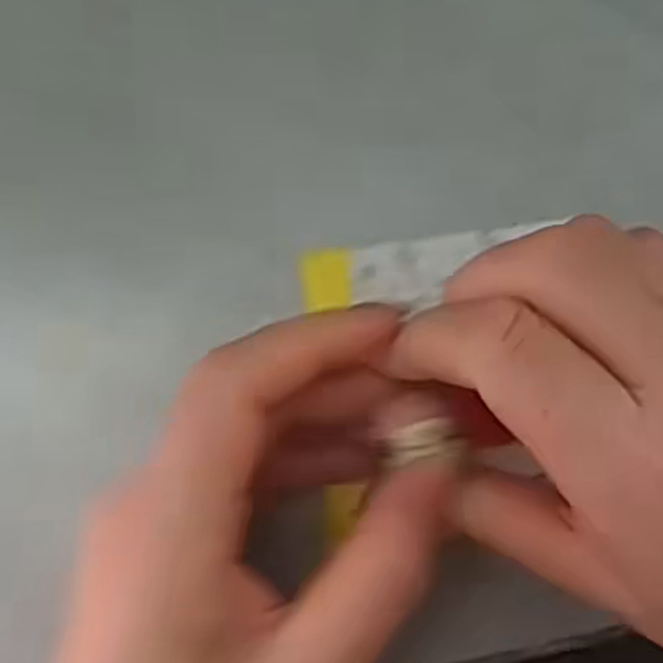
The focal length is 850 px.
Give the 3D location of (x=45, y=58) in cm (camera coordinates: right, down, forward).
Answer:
(-9.3, -8.9, 27.3)

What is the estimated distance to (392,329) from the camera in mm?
206

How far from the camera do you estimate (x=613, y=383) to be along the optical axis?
181mm

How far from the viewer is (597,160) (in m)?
0.275

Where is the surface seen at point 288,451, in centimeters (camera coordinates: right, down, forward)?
(-1.1, 3.1, 23.6)

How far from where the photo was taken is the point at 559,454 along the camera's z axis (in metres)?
0.180

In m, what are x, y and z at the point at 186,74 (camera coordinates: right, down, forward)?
(-0.048, -0.086, 0.278)

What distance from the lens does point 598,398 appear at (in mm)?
180

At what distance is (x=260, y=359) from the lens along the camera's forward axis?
0.646ft

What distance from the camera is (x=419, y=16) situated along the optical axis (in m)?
0.280

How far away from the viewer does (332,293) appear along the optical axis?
26.4 centimetres

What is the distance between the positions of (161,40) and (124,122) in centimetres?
3.0

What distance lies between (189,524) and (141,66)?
15.6 centimetres

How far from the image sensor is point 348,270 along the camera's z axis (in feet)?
0.869
